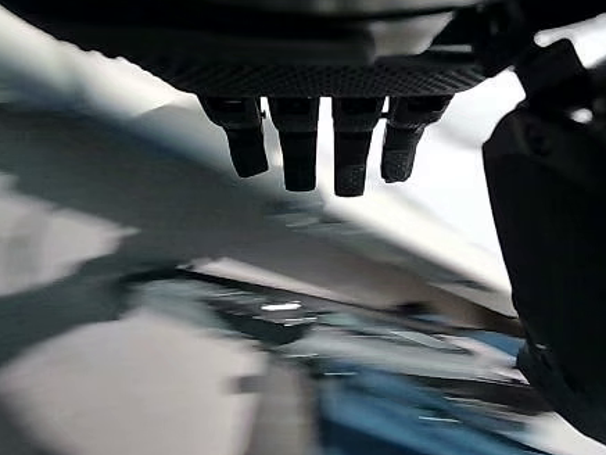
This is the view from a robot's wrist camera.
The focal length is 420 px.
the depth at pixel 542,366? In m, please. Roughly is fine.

Depth: 0.09 m.

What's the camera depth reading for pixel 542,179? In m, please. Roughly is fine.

0.07 m from the camera.

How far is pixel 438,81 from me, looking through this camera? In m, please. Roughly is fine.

About 0.06 m.

